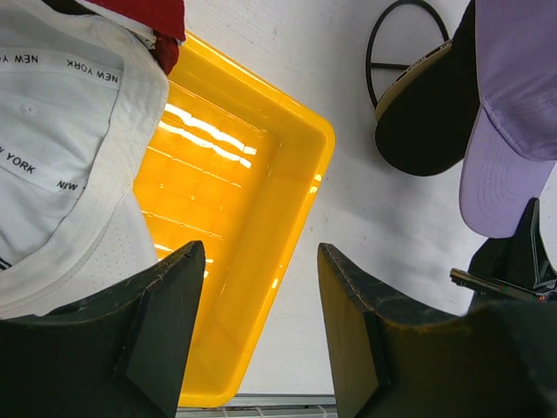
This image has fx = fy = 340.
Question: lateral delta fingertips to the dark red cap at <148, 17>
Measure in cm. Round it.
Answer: Should be 5 cm left.

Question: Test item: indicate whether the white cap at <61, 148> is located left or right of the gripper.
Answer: Looks like left.

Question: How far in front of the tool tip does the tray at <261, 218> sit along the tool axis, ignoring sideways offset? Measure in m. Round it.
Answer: About 0.11 m, forward only.

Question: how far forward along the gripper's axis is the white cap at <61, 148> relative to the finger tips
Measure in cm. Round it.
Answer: It's 9 cm.

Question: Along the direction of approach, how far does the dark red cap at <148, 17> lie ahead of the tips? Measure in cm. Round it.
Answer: I'd say 7 cm.

